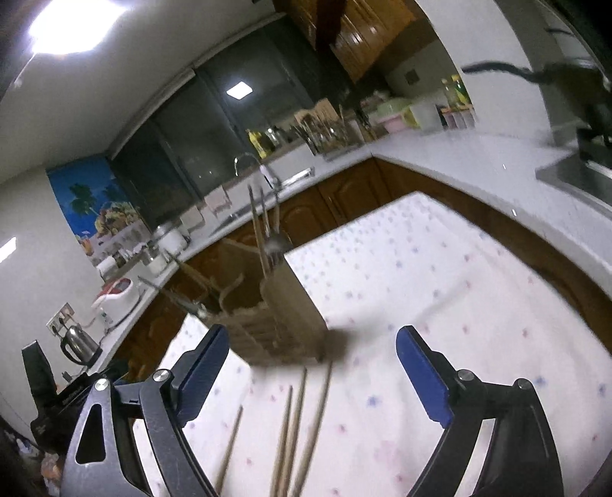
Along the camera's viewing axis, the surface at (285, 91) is 1.6 metres out.
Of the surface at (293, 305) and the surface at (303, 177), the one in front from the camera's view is the surface at (293, 305).
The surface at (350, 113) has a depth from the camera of 1.4 metres.
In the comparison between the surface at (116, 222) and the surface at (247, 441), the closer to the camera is the surface at (247, 441).
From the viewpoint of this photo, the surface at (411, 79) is 1.1 metres away.
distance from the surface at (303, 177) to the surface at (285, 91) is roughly 0.9 metres
